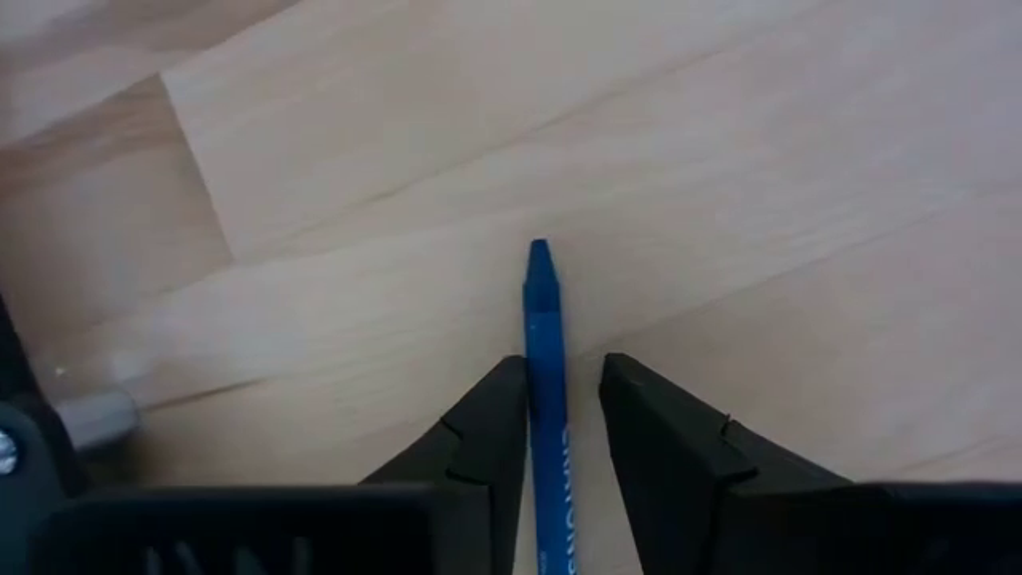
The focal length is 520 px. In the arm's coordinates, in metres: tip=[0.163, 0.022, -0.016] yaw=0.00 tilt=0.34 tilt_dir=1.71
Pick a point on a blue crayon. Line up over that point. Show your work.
Blue crayon: at (540, 293)
Where the gripper would land: (563, 383)
Gap right in the image ~ -0.005 m
Gap up in the image ~ 0.019 m
Image right, in the arm's axes = (cos(yaw), sin(yaw)) = (cos(0.00), sin(0.00)) = (1.000, 0.000)
Image up, in the arm's axes = (-sin(yaw), cos(yaw)) = (0.000, 1.000)
Move = gap right * image right + gap up * image up = -0.005 * (1.000, 0.000) + 0.019 * (0.000, 1.000) = (-0.005, 0.019) m
New position = tip + move = (0.163, 0.022) + (-0.005, 0.019) = (0.158, 0.041) m
Distance to move = sqrt((-0.005)**2 + 0.019**2) = 0.01965 m
Lined up to begin with (within 0.02 m)? 0.01965 < 0.02, so yes
